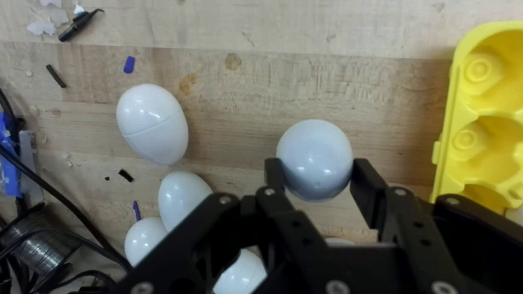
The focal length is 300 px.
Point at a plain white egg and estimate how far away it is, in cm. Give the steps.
Location: (314, 152)
Edge pixels: (302, 120), (330, 199)
Size in pixels = √((330 - 302)² + (199 - 120)²) = 84 px
Real size ≈ 4.7 cm
Depth = focal length × real size / size in pixels = 300 × 4.7 / 84 = 16.8 cm
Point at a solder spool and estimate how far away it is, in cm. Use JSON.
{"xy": [39, 241], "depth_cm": 26.4}
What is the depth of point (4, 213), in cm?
31.0
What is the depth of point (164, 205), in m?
0.229
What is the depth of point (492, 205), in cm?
19.9
